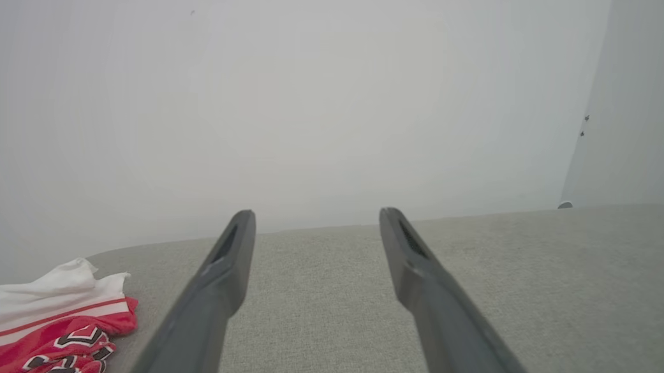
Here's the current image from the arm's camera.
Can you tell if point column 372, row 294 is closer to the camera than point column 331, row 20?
yes
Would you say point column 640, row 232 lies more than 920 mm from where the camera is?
no
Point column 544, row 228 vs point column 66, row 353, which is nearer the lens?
point column 66, row 353
